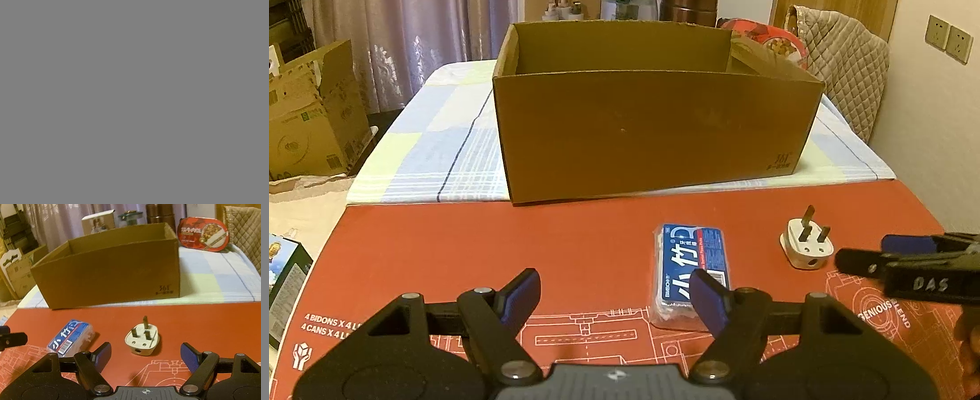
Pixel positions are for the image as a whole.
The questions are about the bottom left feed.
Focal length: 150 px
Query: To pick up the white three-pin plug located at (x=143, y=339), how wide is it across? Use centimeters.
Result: 5.4 centimeters.
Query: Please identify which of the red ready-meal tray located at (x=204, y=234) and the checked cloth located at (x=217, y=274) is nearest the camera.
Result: The checked cloth.
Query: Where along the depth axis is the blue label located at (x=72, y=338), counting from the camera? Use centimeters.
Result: 22.3 centimeters.
